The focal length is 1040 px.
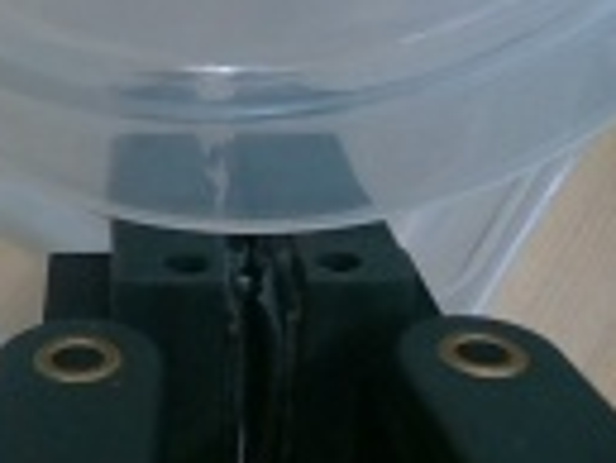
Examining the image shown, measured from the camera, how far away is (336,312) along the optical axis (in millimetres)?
87

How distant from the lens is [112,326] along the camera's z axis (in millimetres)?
81

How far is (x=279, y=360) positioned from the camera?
0.293 feet

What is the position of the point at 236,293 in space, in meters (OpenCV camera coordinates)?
(-0.007, 0.005, 0.091)

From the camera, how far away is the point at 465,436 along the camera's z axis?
0.229 ft

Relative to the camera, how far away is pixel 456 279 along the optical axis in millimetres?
281

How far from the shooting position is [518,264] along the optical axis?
0.29 meters

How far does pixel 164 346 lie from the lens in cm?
8.6

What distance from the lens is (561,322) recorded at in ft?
0.95

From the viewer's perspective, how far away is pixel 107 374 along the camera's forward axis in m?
0.08

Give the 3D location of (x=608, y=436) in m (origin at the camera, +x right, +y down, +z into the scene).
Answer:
(0.019, 0.013, 0.071)
